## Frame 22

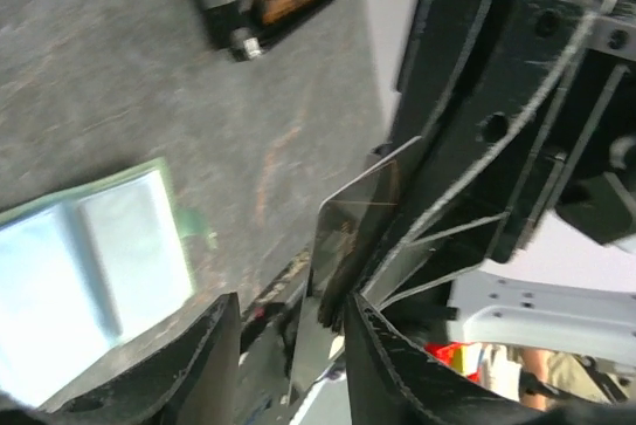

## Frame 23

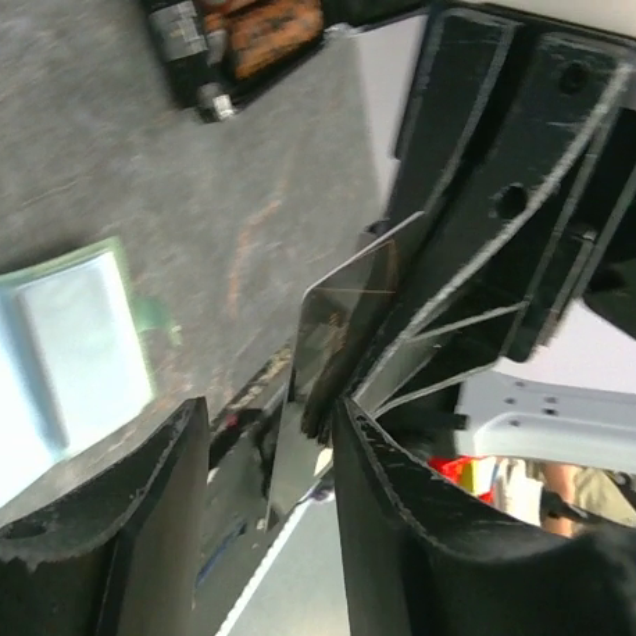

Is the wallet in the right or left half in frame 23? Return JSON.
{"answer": "left"}
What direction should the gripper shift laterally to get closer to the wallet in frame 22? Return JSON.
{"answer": "left"}
